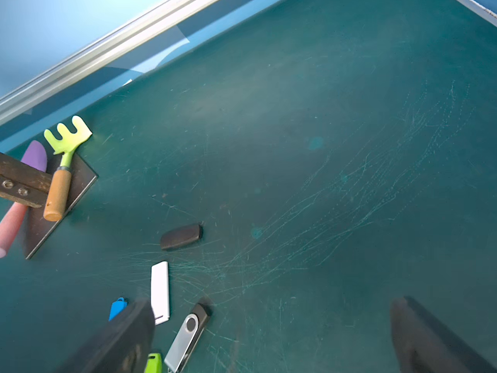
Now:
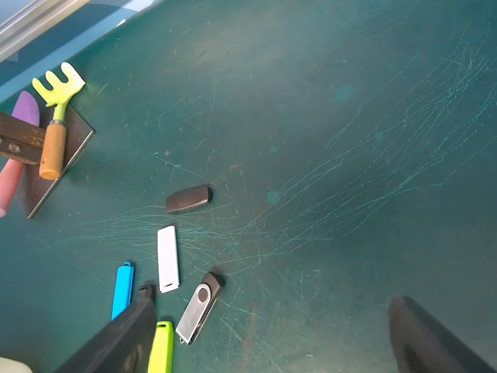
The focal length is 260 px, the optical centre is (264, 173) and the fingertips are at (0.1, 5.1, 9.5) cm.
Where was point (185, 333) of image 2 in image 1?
[173, 363]
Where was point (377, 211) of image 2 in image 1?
[344, 242]
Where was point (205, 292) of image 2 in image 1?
[193, 322]
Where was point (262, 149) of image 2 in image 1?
[248, 190]
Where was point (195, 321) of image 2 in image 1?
[183, 351]
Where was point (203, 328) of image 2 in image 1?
[190, 358]
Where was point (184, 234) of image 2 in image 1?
[175, 269]
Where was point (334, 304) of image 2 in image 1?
[308, 328]
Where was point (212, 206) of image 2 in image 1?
[202, 242]
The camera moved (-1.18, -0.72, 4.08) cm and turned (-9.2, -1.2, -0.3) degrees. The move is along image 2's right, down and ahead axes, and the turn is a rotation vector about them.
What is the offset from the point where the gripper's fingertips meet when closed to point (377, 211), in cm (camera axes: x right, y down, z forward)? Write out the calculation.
Match in image 1: (344, 242)
Lens distortion: small
Corrected for the turn = (344, 242) rotated by (9.2, 1.2, 0.3) degrees = (347, 199)
Parallax in x = 347 - 377 = -30 px
Pixels from centre = 347 - 264 = 83 px
Depth = (focal length · move right - pixels from centre · move ahead) / parallax = (260 · (-1.18) - 83 · 4.08) / (-30) = (-306.8 - 338.64) / (-30) = -645.44 / (-30) = 21.5 cm
Right of the camera ≈ 9.3 cm
Down from the camera ≈ 2.9 cm
From the fingertips = (right, down, depth) - fingertips = (9.3, 2.9, 21.5) - (0.1, 5.1, 9.5) = (9.2, -2.2, 12.0) cm
Is that point where the fingertips would close? no
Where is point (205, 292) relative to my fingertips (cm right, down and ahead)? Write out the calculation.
Match in image 1: (193, 322)
Lens distortion: small, but non-square pixels can throw off triangulation
Estimated depth ≈ 23.5 cm
Right of the camera ≈ -5.4 cm
Down from the camera ≈ 10.1 cm
From the fingertips = (right, down, depth) - fingertips = (-5.4, 10.1, 23.5) - (0.1, 5.1, 9.5) = (-5.5, 5.0, 14.0) cm
Is that point where the fingertips would close? no
